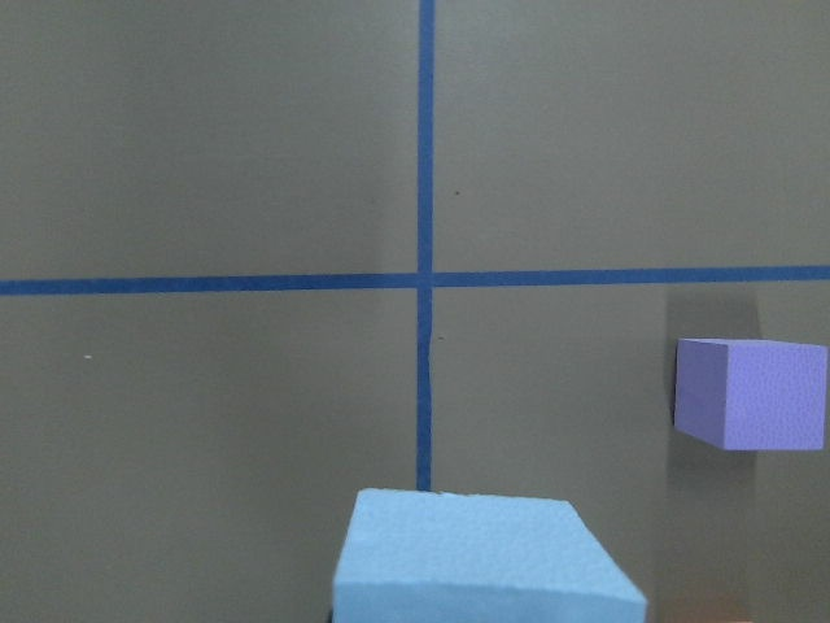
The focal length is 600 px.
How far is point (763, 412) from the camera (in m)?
0.340
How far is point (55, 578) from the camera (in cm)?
37.9
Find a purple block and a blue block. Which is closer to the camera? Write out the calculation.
Purple block: at (750, 395), depth ~ 33.9 cm
Blue block: at (428, 557), depth ~ 11.6 cm
Compare the depths: 11.6 < 33.9
Answer: blue block
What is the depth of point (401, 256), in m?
0.387
